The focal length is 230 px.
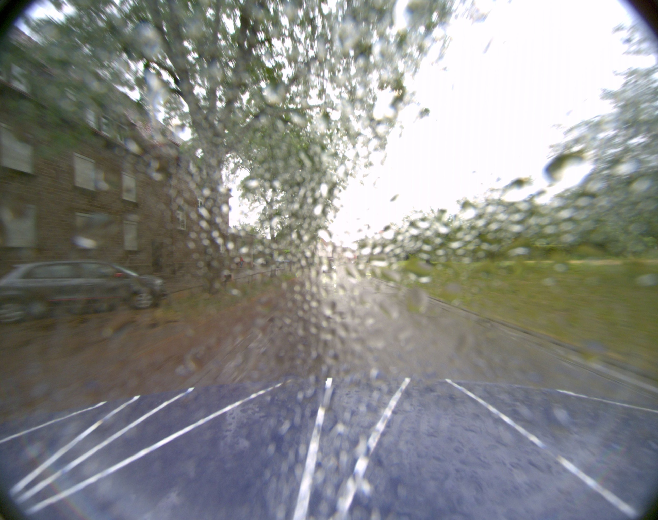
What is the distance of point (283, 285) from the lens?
1534cm

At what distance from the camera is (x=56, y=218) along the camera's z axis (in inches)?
442

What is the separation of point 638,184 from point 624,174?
5.45ft

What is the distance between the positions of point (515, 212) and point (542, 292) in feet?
20.4

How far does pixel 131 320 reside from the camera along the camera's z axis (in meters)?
6.50

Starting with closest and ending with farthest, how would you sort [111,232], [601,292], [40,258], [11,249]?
[601,292], [11,249], [40,258], [111,232]

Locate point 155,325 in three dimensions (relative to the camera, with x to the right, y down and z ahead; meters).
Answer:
(-4.47, 1.59, 5.90)

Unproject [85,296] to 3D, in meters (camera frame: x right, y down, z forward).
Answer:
(-6.67, 0.93, 6.29)

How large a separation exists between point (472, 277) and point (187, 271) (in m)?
22.5

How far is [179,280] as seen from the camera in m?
16.6

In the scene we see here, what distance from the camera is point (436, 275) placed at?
14857mm

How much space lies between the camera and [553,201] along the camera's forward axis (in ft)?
27.0

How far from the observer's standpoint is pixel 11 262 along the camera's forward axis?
31.6ft

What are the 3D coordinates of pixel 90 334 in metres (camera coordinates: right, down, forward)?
(-5.52, 1.65, 5.32)

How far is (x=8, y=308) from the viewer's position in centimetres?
548

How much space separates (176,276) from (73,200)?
8.54m

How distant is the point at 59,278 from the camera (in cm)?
611

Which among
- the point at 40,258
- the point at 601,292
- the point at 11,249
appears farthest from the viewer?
the point at 40,258

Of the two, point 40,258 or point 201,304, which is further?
point 40,258

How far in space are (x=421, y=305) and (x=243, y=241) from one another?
103ft

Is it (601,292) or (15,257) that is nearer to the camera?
(601,292)

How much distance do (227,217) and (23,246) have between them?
20014mm

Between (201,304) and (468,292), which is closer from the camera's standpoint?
(201,304)
